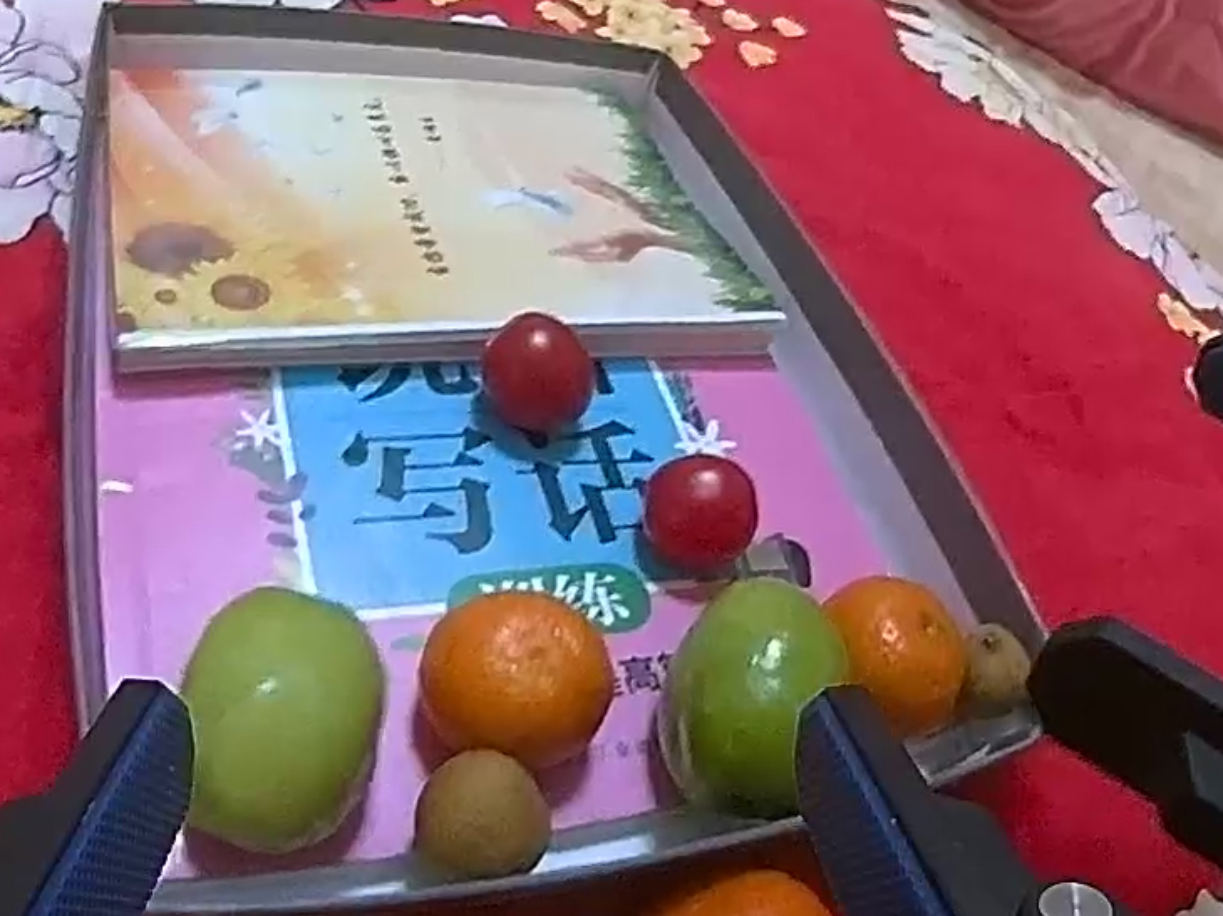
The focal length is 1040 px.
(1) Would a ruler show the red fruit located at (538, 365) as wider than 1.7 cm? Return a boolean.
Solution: True
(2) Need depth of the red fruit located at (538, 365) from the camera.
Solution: 26 cm.
